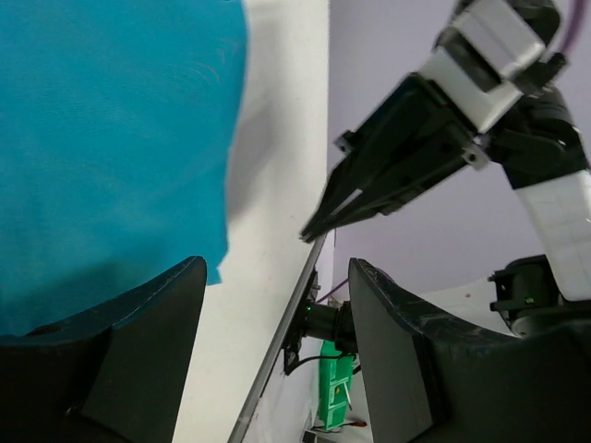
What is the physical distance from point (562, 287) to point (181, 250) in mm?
408

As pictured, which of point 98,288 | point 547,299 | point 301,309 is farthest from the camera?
point 301,309

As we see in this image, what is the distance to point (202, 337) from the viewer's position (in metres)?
0.310

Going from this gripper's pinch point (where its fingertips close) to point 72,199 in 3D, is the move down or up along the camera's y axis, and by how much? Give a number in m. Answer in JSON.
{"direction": "up", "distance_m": 0.026}

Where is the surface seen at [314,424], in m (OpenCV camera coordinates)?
(0.080, 0.618, 1.118)

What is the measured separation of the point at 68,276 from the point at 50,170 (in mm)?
41

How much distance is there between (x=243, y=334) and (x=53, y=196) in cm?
31.1

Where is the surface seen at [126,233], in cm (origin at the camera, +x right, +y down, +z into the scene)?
(-7.3, 0.4, 16.2)

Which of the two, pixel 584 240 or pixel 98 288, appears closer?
pixel 98 288

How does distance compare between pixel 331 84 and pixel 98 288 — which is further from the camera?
pixel 331 84

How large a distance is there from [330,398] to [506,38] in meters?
1.104

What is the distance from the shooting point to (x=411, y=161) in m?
0.242

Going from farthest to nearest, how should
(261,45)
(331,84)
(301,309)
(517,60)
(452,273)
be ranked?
(452,273) > (331,84) > (301,309) > (261,45) > (517,60)

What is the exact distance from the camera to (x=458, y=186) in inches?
29.36

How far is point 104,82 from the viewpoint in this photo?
0.131 m

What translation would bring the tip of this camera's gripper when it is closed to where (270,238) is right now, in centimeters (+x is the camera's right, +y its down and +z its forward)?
(-1.7, 0.0, 29.8)

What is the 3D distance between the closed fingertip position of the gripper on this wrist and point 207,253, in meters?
0.110

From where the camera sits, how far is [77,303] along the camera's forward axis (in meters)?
0.144

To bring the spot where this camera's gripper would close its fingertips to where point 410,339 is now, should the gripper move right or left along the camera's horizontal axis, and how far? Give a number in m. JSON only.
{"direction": "right", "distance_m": 0.030}

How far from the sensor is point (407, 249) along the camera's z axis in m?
0.857

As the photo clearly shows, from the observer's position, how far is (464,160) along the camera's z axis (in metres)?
0.246

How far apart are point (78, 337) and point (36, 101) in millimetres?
82

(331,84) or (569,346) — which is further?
(331,84)

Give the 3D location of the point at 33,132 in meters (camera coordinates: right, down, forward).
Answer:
(-0.079, -0.029, 0.112)

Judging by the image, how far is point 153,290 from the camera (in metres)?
0.105

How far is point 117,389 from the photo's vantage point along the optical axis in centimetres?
7.6

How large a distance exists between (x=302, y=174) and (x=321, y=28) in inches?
8.79
